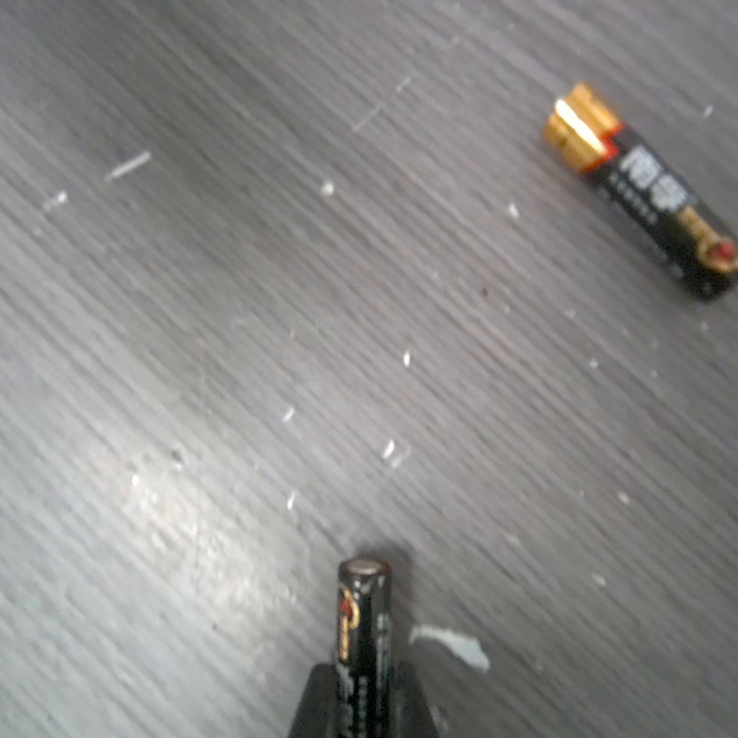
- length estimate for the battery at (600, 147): 1.7 inches
